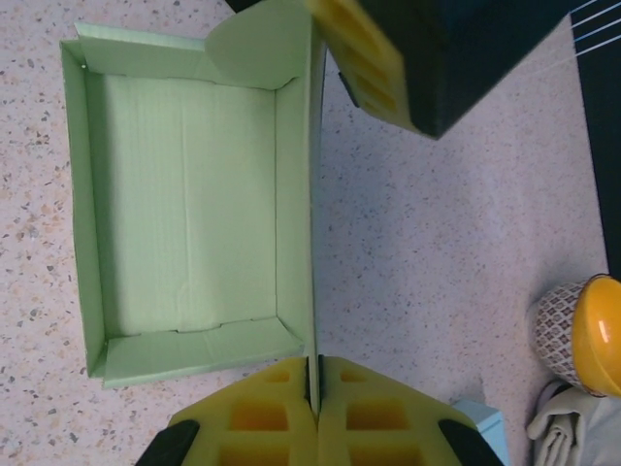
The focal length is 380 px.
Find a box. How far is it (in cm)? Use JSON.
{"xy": [195, 133], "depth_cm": 21.5}
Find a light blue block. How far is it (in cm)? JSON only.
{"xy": [488, 419], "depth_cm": 29.9}
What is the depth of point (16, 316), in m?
0.187
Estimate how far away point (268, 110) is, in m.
0.228
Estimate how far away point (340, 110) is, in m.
0.296
